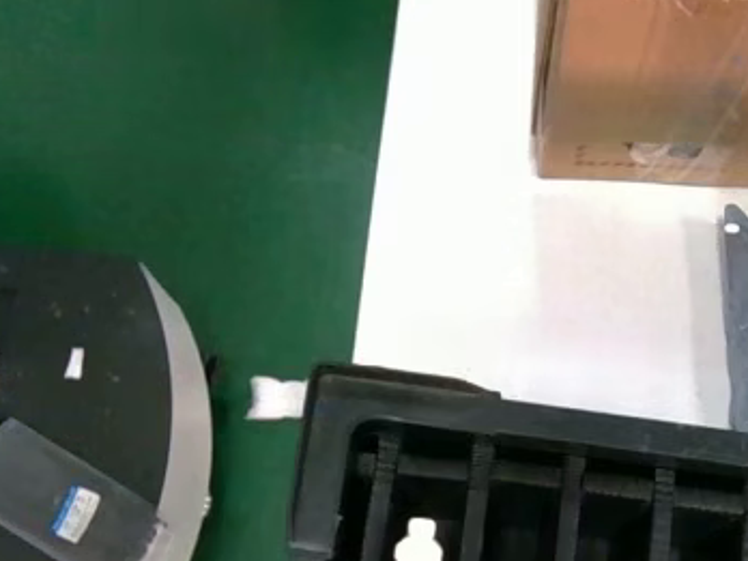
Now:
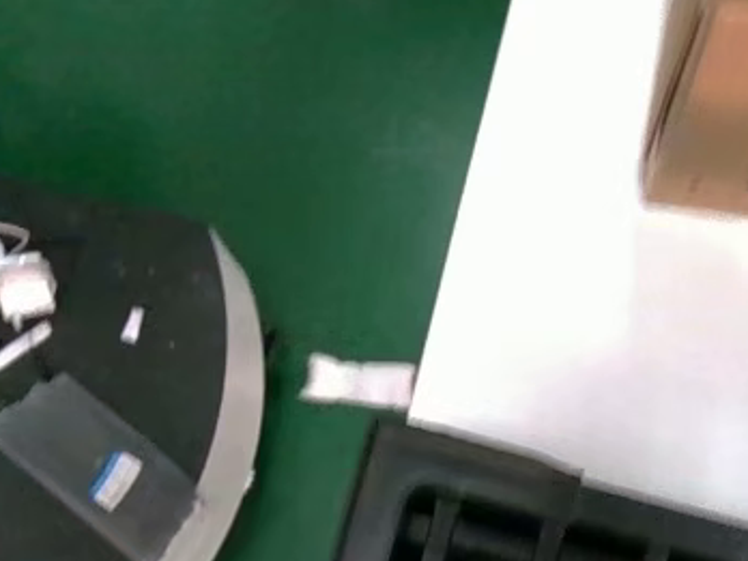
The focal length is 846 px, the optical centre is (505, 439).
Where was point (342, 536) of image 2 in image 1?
[300, 471]
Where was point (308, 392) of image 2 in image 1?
[254, 413]
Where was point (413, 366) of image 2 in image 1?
hidden
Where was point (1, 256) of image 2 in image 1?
out of view
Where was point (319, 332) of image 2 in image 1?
[257, 354]
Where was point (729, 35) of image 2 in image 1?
[582, 11]
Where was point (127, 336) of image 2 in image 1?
[71, 375]
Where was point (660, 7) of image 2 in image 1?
[532, 3]
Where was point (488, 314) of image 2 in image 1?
[411, 291]
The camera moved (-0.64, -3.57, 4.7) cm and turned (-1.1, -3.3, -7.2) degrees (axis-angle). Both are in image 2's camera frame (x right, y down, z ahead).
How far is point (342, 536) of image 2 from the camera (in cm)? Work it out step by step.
Match in image 1: (300, 471)
Lens distortion: small
With the camera's turn undone = (300, 471) rotated by (1.1, 3.3, 7.2) degrees = (350, 432)
Disparity in y = 432 - 536 = -104 px
Pixels from centre = 432 - 439 = -7 px
Depth = (focal length * move down - pixels from centre * move ahead) / disparity = (846 * (-3.57) - (-7) * 4.7) / (-104) = (-3020.22 - (-32.9)) / (-104) = -2987.32 / (-104) = 28.7 cm
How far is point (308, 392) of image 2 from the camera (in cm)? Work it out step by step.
Match in image 1: (254, 413)
Lens distortion: small
With the camera's turn undone = (254, 413) rotated by (1.1, 3.3, 7.2) degrees = (312, 369)
Disparity in y = 369 - 392 = -23 px
Pixels from centre = 369 - 439 = -70 px
Depth = (focal length * move down - pixels from centre * move ahead) / disparity = (846 * (-3.57) - (-70) * 4.7) / (-23) = (-3020.22 - (-329)) / (-23) = -2691.22 / (-23) = 117.0 cm
